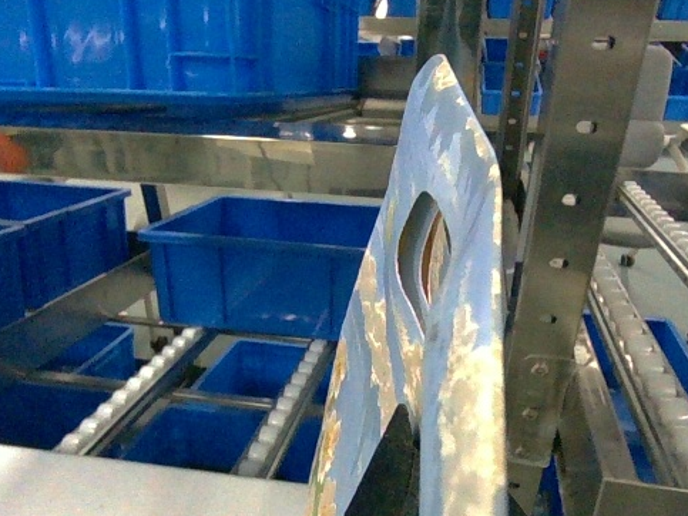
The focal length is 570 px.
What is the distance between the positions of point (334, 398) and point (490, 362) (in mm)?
96

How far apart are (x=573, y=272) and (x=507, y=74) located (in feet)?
1.690

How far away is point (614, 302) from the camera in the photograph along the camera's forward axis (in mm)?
669

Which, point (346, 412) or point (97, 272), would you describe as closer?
point (346, 412)

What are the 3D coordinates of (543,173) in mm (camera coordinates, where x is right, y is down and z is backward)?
(134, -57, -383)

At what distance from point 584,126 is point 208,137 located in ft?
0.806

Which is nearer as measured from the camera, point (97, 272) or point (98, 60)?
point (98, 60)

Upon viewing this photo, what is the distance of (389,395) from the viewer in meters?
0.118

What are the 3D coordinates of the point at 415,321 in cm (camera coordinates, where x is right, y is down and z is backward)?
(1.4, 1.3, -11.2)

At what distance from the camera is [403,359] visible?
11.4 cm

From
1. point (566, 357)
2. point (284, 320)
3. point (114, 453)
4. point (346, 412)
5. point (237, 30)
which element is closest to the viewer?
point (346, 412)

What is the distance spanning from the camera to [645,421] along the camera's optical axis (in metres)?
0.476

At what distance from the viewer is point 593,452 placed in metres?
0.394

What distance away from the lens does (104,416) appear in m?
0.751

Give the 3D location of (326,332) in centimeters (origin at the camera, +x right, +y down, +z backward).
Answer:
(-2.8, 12.6, -95.6)

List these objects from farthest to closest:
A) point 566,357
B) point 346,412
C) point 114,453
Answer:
point 114,453, point 566,357, point 346,412

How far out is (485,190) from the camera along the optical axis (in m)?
0.080

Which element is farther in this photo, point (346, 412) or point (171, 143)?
point (171, 143)

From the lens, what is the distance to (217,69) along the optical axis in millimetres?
371

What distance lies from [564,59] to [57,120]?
33.9 centimetres

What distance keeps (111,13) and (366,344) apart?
32.2cm

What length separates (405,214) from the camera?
4.99 inches

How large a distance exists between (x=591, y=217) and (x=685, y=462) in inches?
7.80
